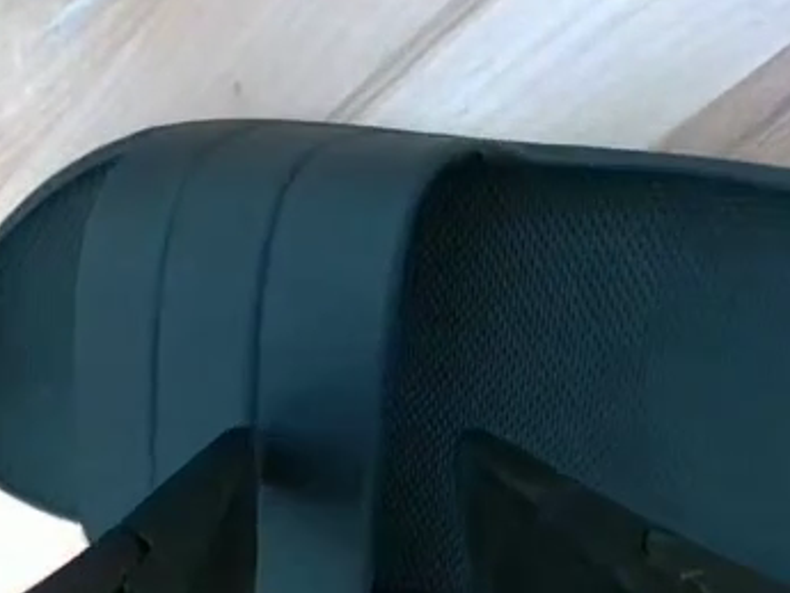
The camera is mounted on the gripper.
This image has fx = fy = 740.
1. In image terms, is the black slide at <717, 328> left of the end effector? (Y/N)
N
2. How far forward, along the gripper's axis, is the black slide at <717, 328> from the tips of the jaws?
The approach-axis offset between the TCP and the black slide at <717, 328> is 20 mm.
